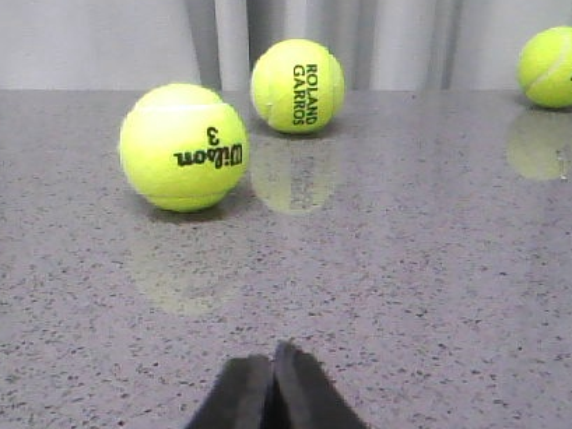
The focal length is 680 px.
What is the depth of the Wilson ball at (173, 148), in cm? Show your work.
Actual size: about 6.7 cm
Opposite edges: (119, 148), (248, 148)
Size in pixels = 248 - 119 = 129 px
Depth = focal length * actual size / size in pixels = 680 * 6.7 / 129 = 35.3 cm
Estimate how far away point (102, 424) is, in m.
0.226
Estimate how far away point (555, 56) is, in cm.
54.9
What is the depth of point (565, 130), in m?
0.528
